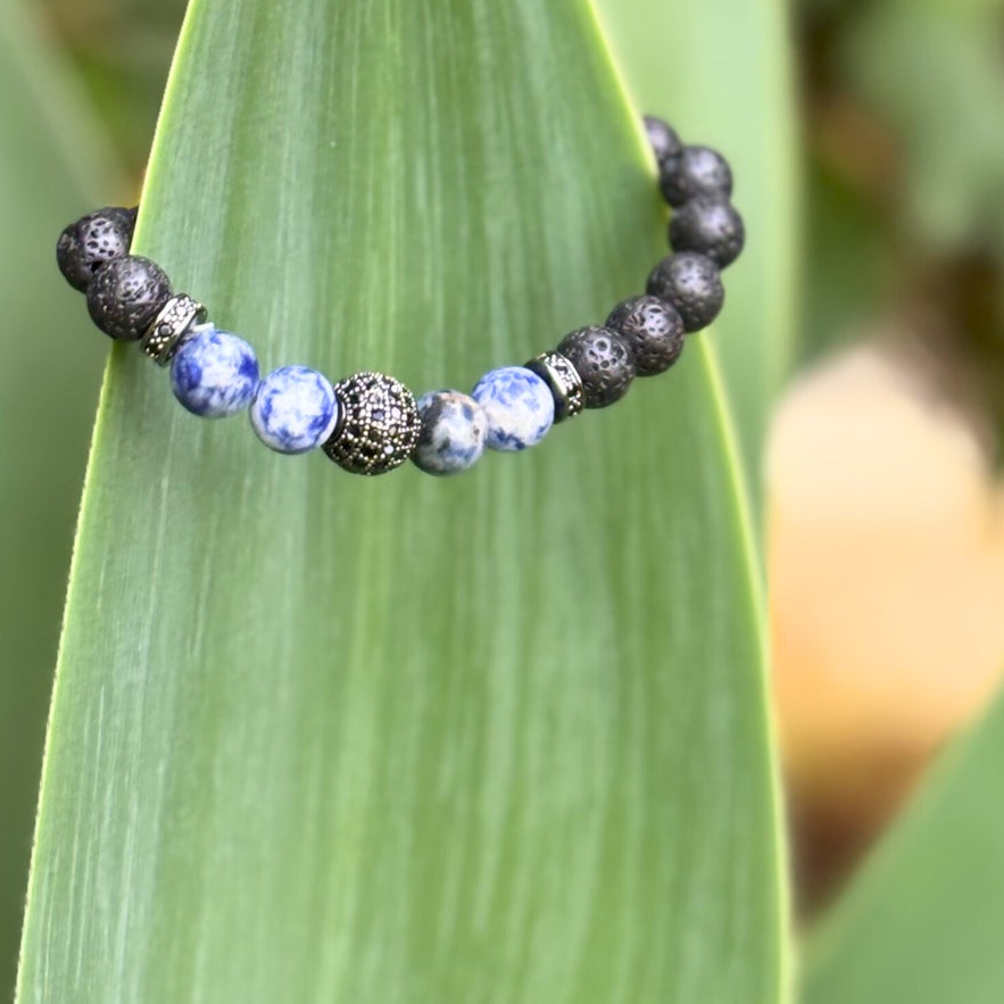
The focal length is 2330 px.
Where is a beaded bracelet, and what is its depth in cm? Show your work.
Location: (378, 398)
Edges: (91, 318), (718, 314)
Size in the image = sqrt((718 - 91)**2 + (318 - 314)**2) = 627 px
Actual size ~ 6.1 cm
Depth = focal length * actual size / size in the image = 2330 * 6.1 / 627 = 22.7 cm
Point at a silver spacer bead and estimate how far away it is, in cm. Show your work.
Location: (374, 424)
Edges: (363, 475), (383, 373)
Size in the image = sqrt((383 - 363)**2 + (475 - 373)**2) = 104 px
Actual size ~ 1.0 cm
Depth = focal length * actual size / size in the image = 2330 * 1.0 / 104 = 22.4 cm
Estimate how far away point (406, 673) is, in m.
0.235
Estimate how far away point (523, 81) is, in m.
0.217
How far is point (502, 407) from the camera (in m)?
0.227
